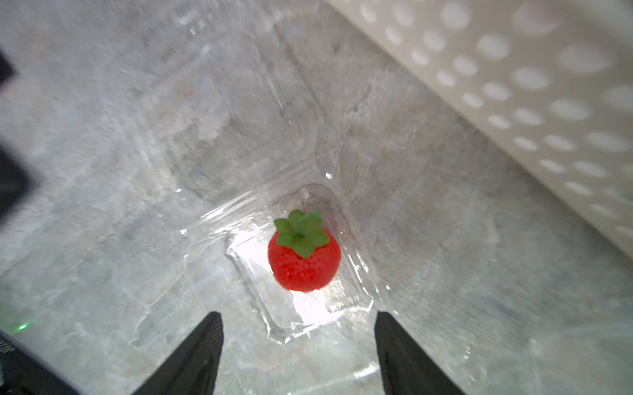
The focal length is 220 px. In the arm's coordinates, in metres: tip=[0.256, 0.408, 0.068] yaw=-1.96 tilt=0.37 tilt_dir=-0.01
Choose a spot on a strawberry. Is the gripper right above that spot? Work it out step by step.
Strawberry: at (304, 250)
Where the gripper would land: (310, 291)
Gap right in the picture ≈ -0.004 m
Gap up in the picture ≈ 0.022 m
Picture right, in the arm's axes = (cos(yaw), sin(yaw)) = (cos(-1.96), sin(-1.96)) = (-0.379, -0.925)
Picture up, in the arm's axes = (-sin(yaw), cos(yaw)) = (0.925, -0.379)
Move = gap right * picture right + gap up * picture up = -0.004 * (-0.379, -0.925) + 0.022 * (0.925, -0.379) = (0.022, -0.005) m
Goal = tip + move = (0.256, 0.408) + (0.022, -0.005) = (0.278, 0.403) m
Distance to move = sqrt(0.022^2 + (-0.005)^2) = 0.023 m
Lined up (within 0.02 m)? 0.023 >= 0.02, so no
